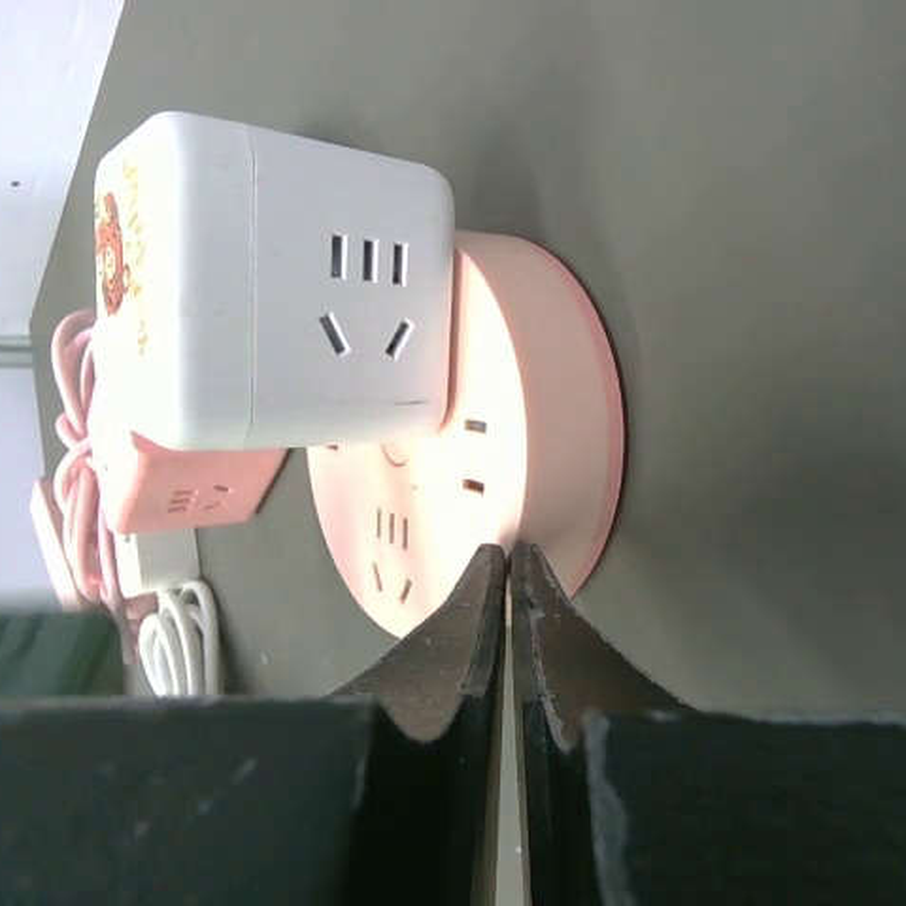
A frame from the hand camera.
**Question:** If you push the plug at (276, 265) sideways from its left side, as seen from the camera, does it move toward the gripper or away from the gripper?
**Answer:** toward the gripper

**Question:** To move the plug farther from the frame's centre, would a left or right pan of the camera help?
**Answer:** right

